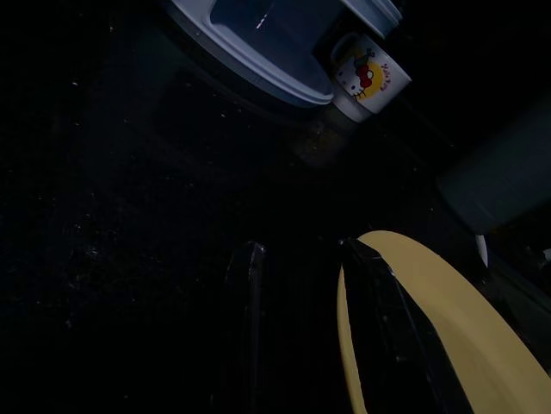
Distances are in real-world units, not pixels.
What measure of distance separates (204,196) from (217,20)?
0.686 feet

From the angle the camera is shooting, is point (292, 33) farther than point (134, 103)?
Yes

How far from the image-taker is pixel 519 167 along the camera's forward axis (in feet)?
1.457

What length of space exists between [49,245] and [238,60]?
24.3 centimetres

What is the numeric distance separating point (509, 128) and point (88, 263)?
0.508m

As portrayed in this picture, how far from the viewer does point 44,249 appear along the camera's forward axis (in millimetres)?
111

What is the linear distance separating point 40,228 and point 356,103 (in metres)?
0.390

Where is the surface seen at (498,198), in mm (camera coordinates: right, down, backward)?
(293, -6, -467)

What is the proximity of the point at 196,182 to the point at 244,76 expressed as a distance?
0.175 meters

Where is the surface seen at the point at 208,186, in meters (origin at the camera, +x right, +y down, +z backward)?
(-0.039, -0.009, -0.188)

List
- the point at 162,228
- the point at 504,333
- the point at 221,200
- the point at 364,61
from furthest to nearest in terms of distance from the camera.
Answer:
the point at 364,61, the point at 504,333, the point at 221,200, the point at 162,228

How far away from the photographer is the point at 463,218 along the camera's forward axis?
0.491 meters

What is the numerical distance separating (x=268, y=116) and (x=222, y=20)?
10.9cm

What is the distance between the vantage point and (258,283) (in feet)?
0.286

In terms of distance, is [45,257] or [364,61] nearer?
[45,257]

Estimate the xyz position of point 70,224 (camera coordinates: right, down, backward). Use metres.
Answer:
(-0.075, 0.008, -0.122)

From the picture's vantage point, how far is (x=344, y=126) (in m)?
0.420

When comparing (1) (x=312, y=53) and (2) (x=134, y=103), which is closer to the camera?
(2) (x=134, y=103)

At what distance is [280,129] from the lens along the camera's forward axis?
29.8 centimetres

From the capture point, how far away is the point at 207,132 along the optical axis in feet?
0.745

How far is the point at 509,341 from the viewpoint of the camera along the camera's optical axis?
24.0 centimetres

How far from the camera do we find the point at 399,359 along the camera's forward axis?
0.214 feet

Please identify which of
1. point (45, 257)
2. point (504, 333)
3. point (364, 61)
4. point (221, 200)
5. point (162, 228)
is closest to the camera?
point (45, 257)
